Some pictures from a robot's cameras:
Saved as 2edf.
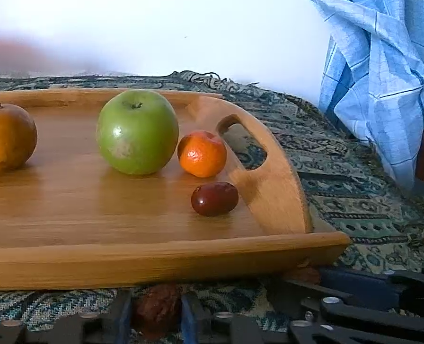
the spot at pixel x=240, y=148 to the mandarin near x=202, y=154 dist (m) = 0.104
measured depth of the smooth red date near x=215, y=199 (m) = 0.218
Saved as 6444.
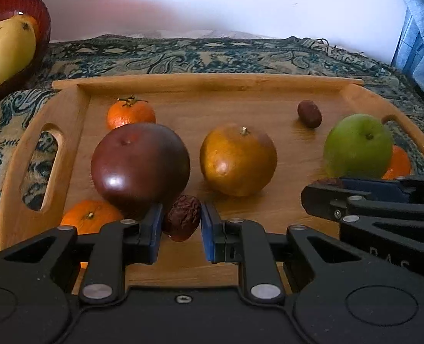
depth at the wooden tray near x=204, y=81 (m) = 0.294
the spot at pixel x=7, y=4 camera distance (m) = 0.305
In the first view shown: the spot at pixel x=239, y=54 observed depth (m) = 0.679
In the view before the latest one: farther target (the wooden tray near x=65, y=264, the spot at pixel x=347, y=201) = spot at pixel x=347, y=201
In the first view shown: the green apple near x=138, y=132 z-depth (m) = 0.224
